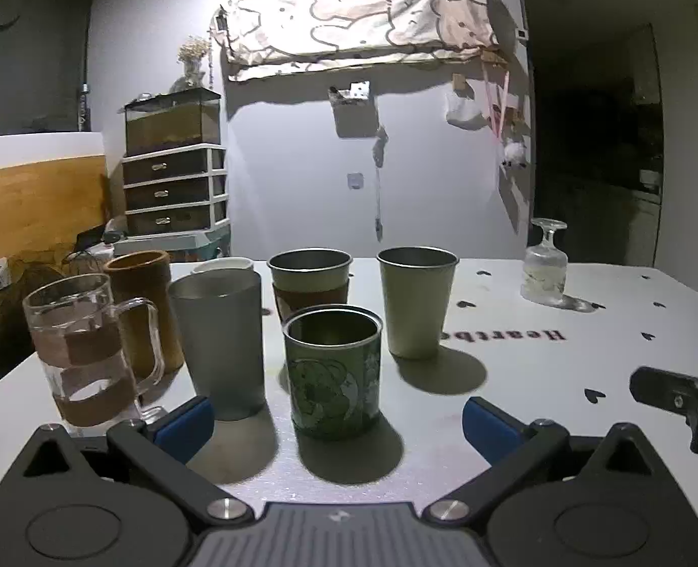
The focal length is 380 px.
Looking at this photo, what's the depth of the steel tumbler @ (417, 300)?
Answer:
Estimated at 34.6 centimetres.
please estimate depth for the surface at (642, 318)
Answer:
I'd estimate 44.8 centimetres.
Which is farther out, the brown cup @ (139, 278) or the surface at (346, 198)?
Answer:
The surface at (346, 198) is further.
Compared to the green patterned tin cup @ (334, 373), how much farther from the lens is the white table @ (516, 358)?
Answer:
I'd say 12.5 centimetres.
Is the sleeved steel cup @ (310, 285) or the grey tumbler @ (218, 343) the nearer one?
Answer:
The grey tumbler, I think.
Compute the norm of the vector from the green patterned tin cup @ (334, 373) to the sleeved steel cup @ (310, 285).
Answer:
Around 10.7 centimetres.
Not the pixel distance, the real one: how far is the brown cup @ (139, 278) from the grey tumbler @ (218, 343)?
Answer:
12.2 centimetres
